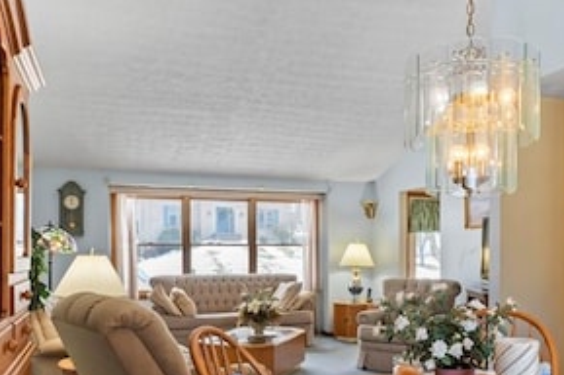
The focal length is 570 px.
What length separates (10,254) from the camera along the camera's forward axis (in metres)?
1.95

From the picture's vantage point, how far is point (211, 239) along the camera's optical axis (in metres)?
7.82

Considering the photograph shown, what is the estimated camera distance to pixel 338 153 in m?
7.14

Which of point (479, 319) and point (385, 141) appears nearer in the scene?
point (479, 319)

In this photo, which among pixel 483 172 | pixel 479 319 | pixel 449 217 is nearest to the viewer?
pixel 479 319

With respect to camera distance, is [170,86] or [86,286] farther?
[170,86]

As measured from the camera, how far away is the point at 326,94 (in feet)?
19.1

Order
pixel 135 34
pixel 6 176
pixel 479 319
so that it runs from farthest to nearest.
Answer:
pixel 135 34, pixel 6 176, pixel 479 319

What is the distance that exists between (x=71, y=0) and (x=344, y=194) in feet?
15.8

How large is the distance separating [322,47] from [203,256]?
374 centimetres

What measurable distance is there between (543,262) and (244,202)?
14.9ft

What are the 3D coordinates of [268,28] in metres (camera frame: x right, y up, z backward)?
(-0.10, 1.27, -4.75)

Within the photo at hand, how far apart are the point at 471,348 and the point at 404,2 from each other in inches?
138

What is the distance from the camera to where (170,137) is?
6465 mm

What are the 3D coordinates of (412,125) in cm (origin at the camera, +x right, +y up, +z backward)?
(64, 29, -275)

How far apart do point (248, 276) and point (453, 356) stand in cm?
594

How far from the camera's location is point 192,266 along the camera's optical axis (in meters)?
7.68

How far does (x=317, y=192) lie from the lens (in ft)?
26.4

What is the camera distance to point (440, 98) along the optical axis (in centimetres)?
260

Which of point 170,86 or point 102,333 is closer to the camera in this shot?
point 102,333

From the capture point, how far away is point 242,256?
7917mm

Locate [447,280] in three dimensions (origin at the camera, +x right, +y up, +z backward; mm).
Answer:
(1896, -1066, -6274)

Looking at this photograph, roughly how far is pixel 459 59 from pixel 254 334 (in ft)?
10.3
